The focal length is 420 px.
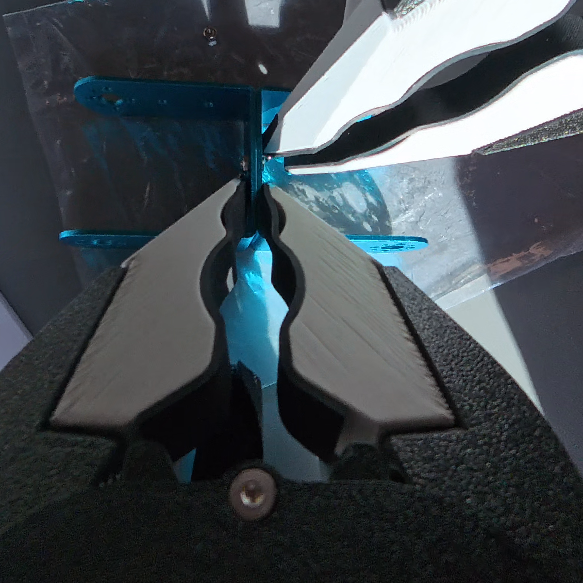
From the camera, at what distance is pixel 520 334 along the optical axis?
0.179 m

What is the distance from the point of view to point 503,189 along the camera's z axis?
18.4cm

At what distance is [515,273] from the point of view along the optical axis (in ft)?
0.594

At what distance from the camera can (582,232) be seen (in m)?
0.190

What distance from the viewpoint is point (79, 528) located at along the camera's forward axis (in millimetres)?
52

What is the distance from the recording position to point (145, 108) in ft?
0.482

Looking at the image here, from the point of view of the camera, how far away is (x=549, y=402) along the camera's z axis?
0.584ft

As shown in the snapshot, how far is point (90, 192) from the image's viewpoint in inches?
5.82

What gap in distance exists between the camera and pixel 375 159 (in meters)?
0.137
